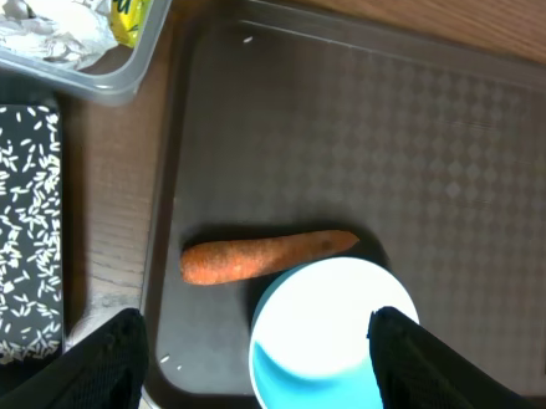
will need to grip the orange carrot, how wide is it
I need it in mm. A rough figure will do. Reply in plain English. Close to 23 mm.
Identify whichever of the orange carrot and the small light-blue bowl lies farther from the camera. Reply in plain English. I'd go with the small light-blue bowl.
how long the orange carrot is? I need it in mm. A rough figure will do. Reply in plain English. Roughly 127 mm at its longest.
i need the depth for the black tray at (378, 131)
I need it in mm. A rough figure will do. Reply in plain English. Somewhere near 322 mm.
